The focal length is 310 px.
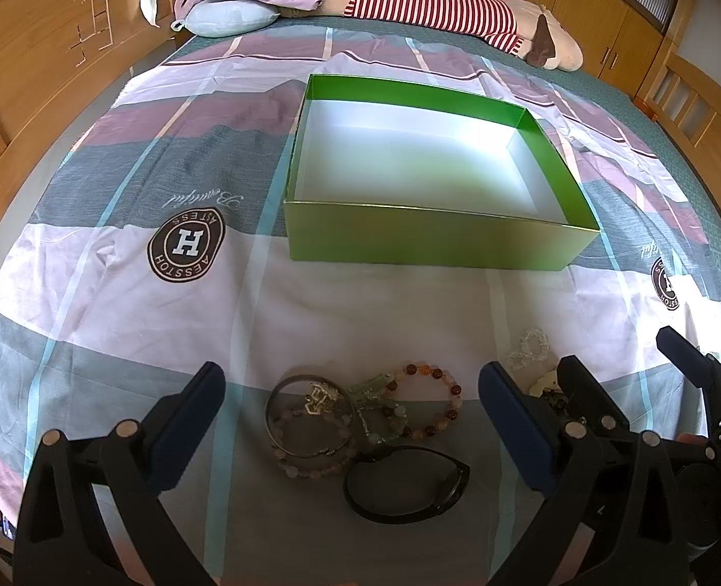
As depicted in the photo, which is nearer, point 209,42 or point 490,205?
point 490,205

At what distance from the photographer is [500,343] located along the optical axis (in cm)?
24.2

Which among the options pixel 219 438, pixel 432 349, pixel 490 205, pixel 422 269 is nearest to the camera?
pixel 219 438

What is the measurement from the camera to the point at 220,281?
238 mm

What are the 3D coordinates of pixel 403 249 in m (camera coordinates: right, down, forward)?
(0.034, -0.034, 0.241)

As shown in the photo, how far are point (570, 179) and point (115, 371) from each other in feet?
1.497

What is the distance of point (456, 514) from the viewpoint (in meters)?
0.176

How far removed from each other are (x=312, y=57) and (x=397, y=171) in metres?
0.365

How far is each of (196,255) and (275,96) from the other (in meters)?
0.262

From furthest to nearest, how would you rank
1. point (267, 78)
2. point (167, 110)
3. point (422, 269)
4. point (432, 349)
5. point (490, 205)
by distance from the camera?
1. point (267, 78)
2. point (167, 110)
3. point (490, 205)
4. point (422, 269)
5. point (432, 349)

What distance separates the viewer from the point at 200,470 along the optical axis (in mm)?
171

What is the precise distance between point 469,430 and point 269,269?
0.203 m

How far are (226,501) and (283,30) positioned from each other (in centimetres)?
82.5

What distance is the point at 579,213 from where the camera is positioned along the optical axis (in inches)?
9.70

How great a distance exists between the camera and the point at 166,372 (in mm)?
199

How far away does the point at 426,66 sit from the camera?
1.606 feet

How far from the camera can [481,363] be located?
0.762 feet

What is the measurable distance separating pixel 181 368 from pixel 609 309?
424 millimetres

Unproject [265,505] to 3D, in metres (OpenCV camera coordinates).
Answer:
(-0.062, 0.144, 0.168)

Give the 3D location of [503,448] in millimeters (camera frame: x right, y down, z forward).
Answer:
(110, 121, 201)

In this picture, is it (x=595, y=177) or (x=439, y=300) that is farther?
(x=595, y=177)

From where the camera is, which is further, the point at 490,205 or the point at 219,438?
the point at 490,205

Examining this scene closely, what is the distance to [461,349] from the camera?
0.775ft
